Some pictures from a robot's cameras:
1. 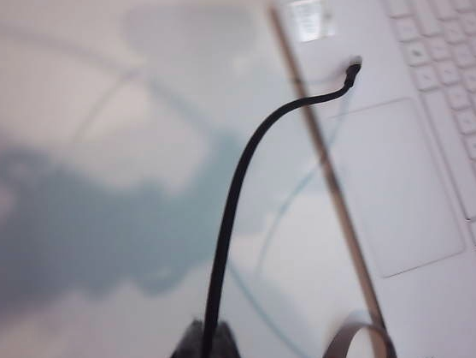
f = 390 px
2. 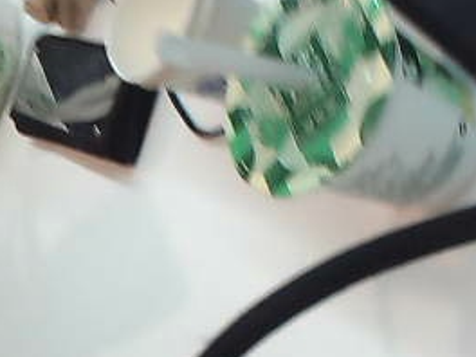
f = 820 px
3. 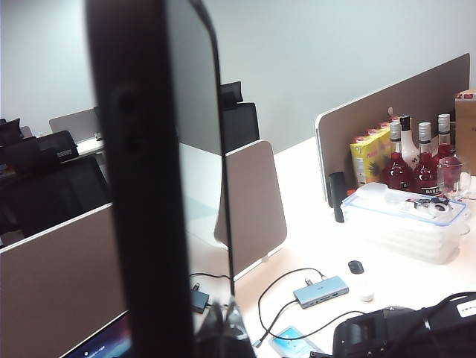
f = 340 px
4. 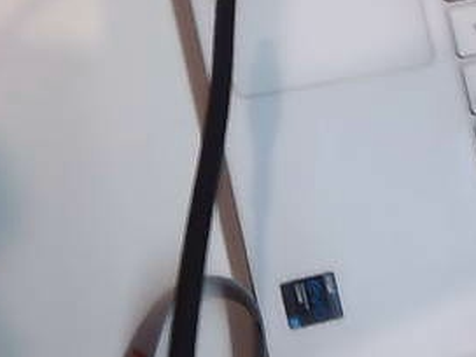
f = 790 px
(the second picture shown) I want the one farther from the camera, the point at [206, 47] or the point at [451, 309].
point at [451, 309]
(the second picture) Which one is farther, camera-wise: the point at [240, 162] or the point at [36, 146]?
point at [36, 146]
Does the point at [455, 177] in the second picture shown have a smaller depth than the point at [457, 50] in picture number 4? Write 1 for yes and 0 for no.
0
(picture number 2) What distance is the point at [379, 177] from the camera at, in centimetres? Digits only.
33.3
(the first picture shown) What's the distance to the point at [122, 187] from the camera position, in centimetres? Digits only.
24.5
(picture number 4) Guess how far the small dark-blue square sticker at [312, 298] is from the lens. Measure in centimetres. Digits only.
24.5
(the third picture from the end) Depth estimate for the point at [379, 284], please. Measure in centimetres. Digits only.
40.0
